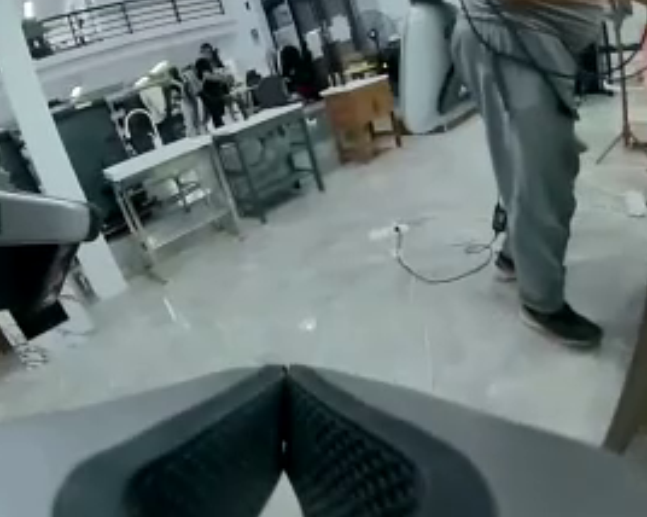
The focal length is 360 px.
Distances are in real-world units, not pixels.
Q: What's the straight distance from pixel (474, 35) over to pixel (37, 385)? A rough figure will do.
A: 8 feet
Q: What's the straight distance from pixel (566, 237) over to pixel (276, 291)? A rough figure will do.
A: 4 feet
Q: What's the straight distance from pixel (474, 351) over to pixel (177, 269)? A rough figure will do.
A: 6 feet
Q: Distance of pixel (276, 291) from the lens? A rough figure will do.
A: 6 feet
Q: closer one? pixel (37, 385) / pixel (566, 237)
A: Pixel (566, 237)
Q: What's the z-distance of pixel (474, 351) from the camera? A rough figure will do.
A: 4 feet
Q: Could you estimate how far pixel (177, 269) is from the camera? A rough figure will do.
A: 8 feet
